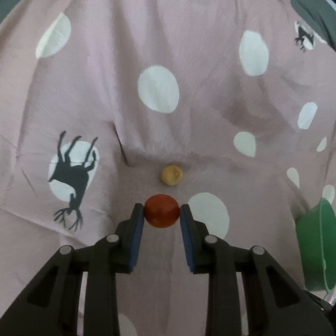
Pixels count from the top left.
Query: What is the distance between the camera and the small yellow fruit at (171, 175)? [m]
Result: 0.187
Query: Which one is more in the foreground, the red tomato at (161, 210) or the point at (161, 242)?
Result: red tomato at (161, 210)
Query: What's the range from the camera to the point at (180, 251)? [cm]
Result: 16.0
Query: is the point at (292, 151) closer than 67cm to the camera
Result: yes
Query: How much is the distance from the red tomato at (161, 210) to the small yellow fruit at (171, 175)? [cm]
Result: 7.9
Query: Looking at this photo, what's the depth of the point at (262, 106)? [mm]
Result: 231
